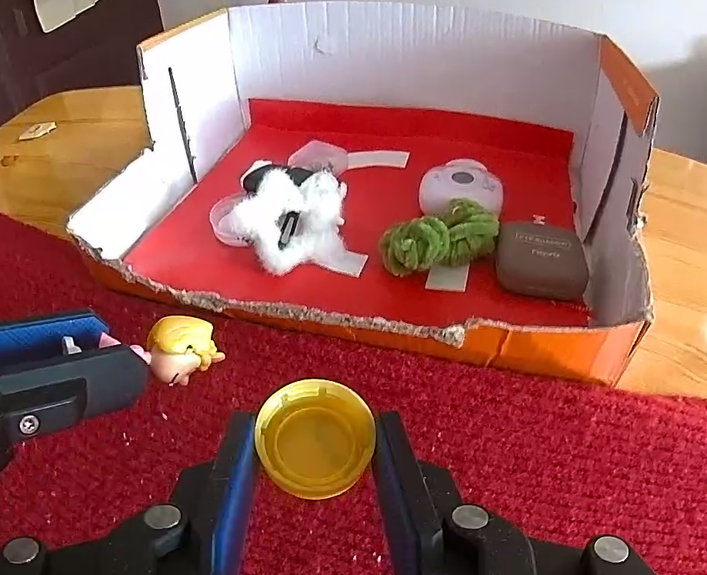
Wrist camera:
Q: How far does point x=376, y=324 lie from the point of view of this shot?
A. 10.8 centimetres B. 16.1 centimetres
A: B
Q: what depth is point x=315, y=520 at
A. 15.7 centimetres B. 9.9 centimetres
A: A
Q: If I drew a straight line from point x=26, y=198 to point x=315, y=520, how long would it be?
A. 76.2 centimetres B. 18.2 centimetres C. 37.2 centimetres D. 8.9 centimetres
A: C
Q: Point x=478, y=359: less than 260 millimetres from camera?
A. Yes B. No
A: A
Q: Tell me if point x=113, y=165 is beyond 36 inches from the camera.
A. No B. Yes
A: A
